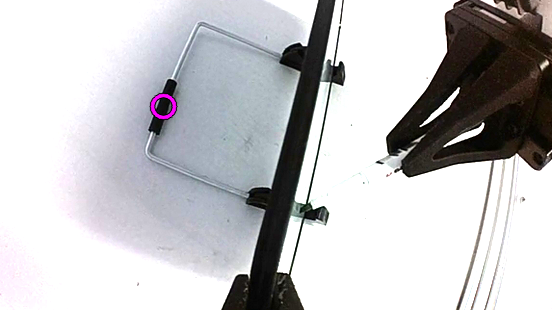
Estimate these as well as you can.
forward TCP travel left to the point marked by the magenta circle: 7.8 inches
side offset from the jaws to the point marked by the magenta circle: 3.6 inches left
